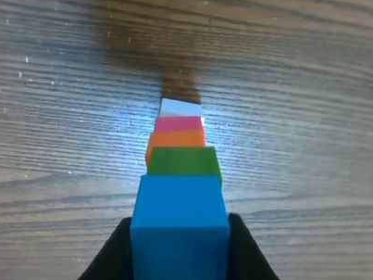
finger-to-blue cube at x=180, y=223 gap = 1 inch
